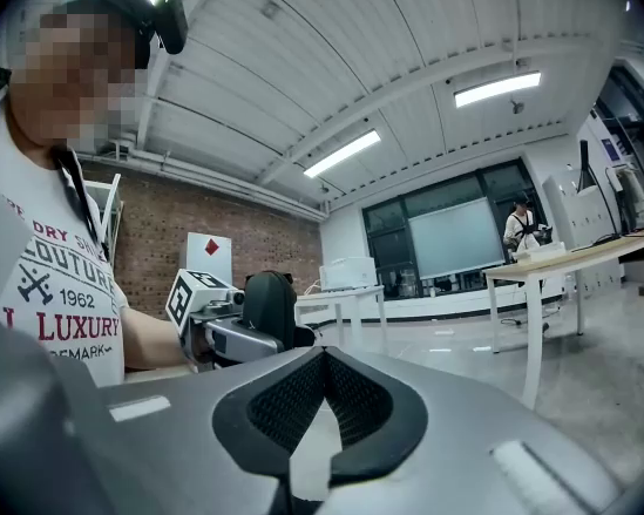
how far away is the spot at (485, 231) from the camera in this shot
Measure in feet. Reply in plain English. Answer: 8.0 feet, roughly.
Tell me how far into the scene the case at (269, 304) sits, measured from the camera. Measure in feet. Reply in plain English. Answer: I'd say 0.6 feet.
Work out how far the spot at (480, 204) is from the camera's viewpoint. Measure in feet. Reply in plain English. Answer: It's 8.2 feet away.
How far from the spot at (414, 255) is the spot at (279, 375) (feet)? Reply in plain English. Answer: That's roughly 12.1 feet.
